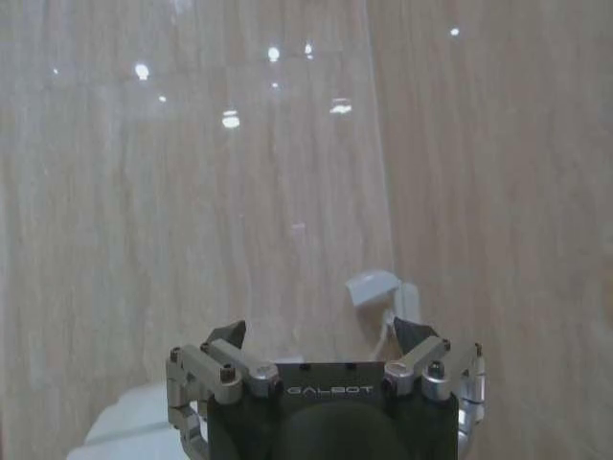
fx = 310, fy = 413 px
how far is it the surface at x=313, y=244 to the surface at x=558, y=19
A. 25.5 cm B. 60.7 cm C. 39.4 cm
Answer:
B
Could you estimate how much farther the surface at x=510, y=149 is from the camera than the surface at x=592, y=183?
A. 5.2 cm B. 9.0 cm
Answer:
B
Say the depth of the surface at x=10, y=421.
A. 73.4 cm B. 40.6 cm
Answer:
A
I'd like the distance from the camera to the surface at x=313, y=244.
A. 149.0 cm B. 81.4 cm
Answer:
B
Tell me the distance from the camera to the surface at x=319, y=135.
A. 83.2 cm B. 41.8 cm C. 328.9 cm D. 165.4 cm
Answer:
A
